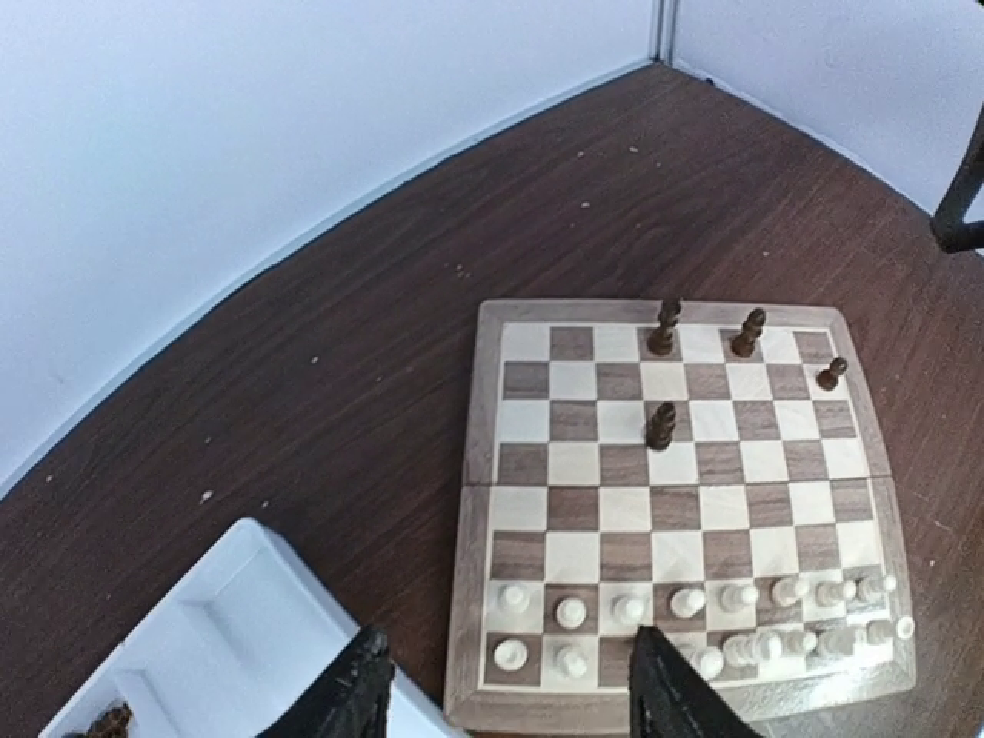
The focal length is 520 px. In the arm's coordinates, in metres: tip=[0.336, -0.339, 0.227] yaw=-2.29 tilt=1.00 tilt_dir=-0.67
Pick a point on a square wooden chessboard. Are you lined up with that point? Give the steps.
Square wooden chessboard: at (771, 485)
Where the gripper would land, going straight down: (538, 671)
Offset right in the image ≈ 0.148 m
Offset up in the image ≈ 0.100 m
Image right, in the arm's axes = (cos(yaw), sin(yaw)) = (cos(-2.29), sin(-2.29)) = (-0.659, -0.752)
Image up, in the arm's axes = (-sin(yaw), cos(yaw)) = (0.752, -0.659)
Move = offset right * image right + offset up * image up = 0.148 * (-0.659, -0.752) + 0.100 * (0.752, -0.659) = (-0.022, -0.177) m
Goal = tip + move = (0.336, -0.339) + (-0.022, -0.177) = (0.314, -0.516) m
Distance to move = sqrt((-0.022)^2 + (-0.177)^2) = 0.178 m
Lined up (within 0.02 m)? 0.178 >= 0.02, so no
